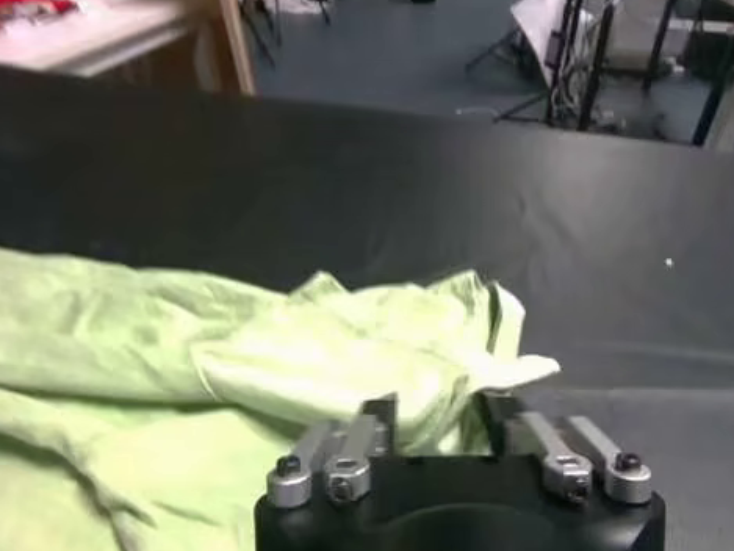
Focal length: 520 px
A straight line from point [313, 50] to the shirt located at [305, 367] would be 367.9 cm long.
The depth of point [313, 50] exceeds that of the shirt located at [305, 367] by 330.5 cm.
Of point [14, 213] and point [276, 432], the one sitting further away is point [14, 213].
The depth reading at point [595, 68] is 197.2 cm.
